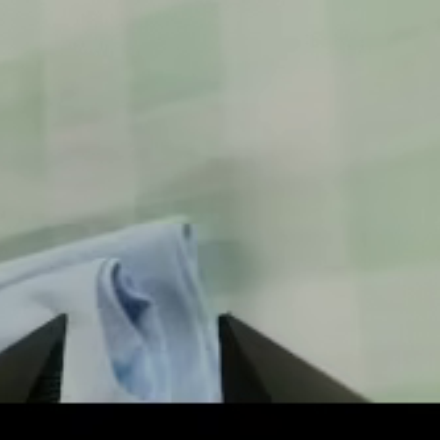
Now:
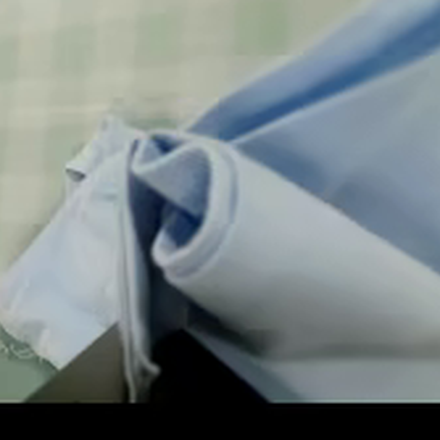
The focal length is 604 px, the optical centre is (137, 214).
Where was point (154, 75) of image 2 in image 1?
out of view
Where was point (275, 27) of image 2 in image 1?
out of view
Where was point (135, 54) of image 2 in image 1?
out of view
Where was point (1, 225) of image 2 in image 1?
out of view
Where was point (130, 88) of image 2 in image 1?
out of view
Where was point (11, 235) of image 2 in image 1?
out of view
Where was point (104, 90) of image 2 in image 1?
out of view
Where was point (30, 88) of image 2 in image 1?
out of view
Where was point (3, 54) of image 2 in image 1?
out of view
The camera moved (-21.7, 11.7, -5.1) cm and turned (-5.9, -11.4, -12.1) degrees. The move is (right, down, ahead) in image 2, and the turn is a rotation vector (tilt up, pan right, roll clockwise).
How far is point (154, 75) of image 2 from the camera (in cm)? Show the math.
In image 1: out of view, so can't triangulate
Depth ≈ 44.8 cm
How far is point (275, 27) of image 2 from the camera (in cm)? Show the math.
In image 1: out of view, so can't triangulate
Depth ≈ 40.2 cm
